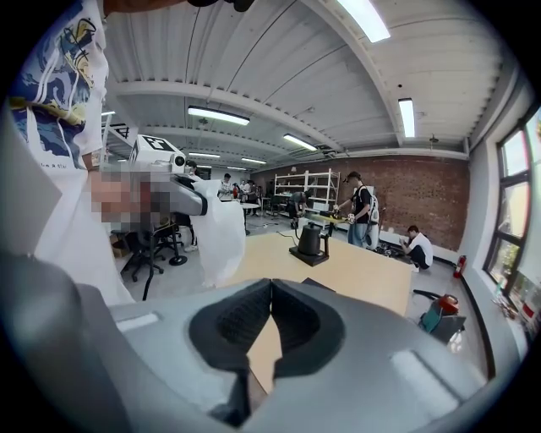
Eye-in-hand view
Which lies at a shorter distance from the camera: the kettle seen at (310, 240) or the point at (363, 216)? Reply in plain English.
Comparing the kettle seen at (310, 240) with the point at (363, 216), the nearer to the camera is the kettle seen at (310, 240).

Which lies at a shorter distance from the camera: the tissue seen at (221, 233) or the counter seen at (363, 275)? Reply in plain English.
Comparing the tissue seen at (221, 233) with the counter seen at (363, 275), the nearer to the camera is the tissue.

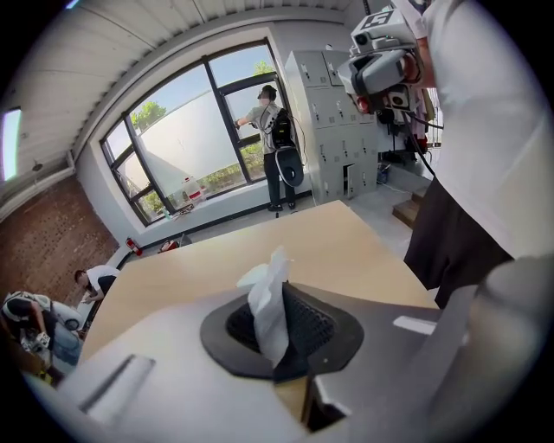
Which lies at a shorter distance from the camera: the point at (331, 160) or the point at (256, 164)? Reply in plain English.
Comparing the point at (331, 160) with the point at (256, 164), the nearer to the camera is the point at (331, 160).

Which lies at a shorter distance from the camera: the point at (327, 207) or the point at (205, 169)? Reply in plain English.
Comparing the point at (327, 207) with the point at (205, 169), the nearer to the camera is the point at (327, 207).

